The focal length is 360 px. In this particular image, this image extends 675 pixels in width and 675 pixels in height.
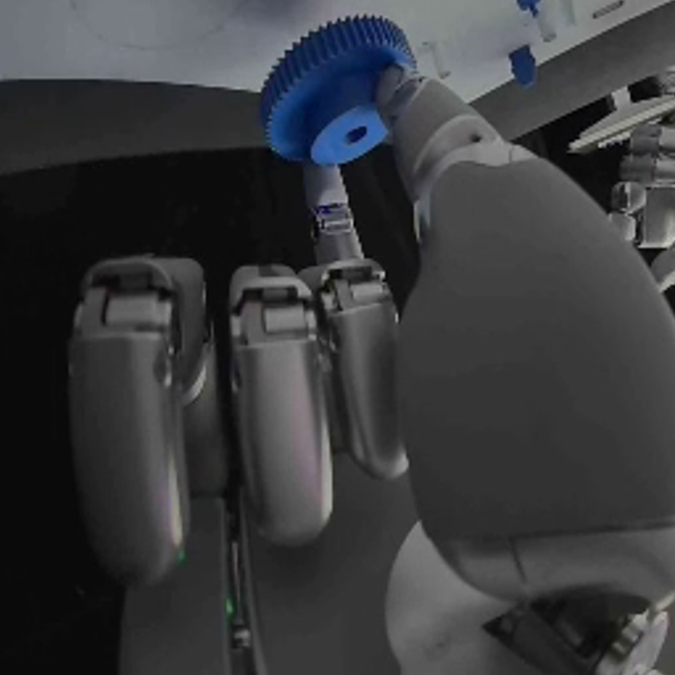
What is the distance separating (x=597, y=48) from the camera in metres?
0.235

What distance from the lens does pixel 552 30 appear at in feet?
0.499

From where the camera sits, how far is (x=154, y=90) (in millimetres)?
153

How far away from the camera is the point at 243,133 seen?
0.242 meters

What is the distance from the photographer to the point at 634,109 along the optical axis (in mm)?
976

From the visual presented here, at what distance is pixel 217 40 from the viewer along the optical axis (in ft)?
0.411

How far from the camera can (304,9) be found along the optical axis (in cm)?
12.1
